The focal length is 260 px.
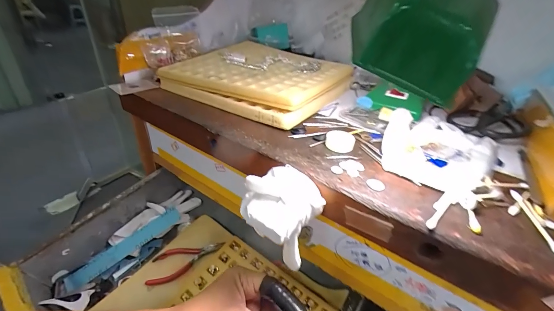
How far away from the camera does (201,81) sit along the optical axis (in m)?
0.390

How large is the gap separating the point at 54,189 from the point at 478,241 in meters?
2.003

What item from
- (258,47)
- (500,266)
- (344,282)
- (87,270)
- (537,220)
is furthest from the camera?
(258,47)

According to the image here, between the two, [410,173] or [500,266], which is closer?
[500,266]

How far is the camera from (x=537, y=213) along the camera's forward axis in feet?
0.767

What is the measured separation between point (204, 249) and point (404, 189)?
0.349 meters

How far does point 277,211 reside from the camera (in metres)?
0.241

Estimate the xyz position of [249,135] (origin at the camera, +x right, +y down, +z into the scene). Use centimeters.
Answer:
(-3.4, -2.5, 32.7)

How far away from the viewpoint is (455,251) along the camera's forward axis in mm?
205

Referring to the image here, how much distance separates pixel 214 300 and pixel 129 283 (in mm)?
254

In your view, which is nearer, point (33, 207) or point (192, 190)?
point (192, 190)

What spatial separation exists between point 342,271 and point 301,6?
0.588 m

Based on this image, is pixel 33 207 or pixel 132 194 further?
pixel 33 207

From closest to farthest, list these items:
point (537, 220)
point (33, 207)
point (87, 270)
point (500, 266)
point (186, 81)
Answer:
point (500, 266)
point (537, 220)
point (186, 81)
point (87, 270)
point (33, 207)

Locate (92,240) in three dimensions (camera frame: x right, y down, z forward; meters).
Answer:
(-0.333, 0.153, 0.473)

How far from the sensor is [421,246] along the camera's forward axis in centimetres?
22.0

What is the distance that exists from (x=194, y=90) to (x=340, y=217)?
0.286 metres

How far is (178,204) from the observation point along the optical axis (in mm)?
551

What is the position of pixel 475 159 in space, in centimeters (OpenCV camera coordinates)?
(22.0, 0.5, 29.1)

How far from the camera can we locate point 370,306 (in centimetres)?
37.1

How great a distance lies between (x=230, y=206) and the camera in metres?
0.418

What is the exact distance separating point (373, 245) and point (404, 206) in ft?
0.204

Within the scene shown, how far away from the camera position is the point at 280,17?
1.987 feet
